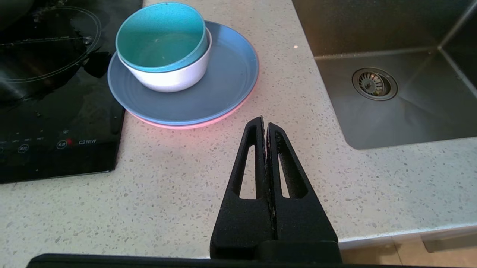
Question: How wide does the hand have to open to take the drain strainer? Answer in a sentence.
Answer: A gripper closing on the drain strainer needs an opening of about 11.2 centimeters.

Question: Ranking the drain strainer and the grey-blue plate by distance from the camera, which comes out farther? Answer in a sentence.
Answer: Depth comparison of the drain strainer and the grey-blue plate: the farther is the drain strainer.

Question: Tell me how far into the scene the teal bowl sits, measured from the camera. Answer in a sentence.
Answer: The distance from the camera to the teal bowl is 35.6 centimeters.

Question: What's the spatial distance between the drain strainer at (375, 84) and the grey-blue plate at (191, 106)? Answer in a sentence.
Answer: Measured point to point, the drain strainer at (375, 84) and the grey-blue plate at (191, 106) are 51.3 centimeters apart.

